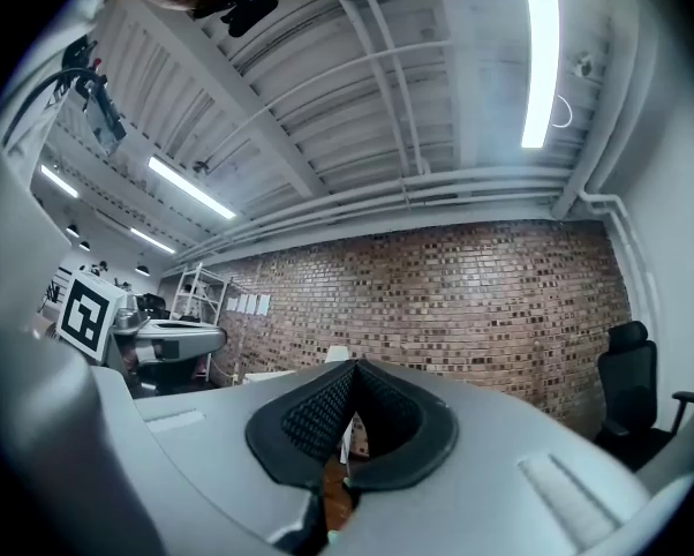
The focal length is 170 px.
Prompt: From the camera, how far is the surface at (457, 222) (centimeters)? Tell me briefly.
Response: The surface at (457, 222) sits 159.7 centimeters from the camera.

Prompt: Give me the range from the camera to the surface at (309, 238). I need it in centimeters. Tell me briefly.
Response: In this image, the depth of the surface at (309, 238) is roughly 236.9 centimeters.

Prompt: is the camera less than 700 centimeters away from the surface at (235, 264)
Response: yes

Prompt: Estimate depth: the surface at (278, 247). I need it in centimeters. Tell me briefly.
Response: Along the camera's viewing axis, the surface at (278, 247) is 258.6 centimeters out.

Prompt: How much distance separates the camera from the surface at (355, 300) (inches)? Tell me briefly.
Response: The surface at (355, 300) appears at a camera distance of 69.6 inches.

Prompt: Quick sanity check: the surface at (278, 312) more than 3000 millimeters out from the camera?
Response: no

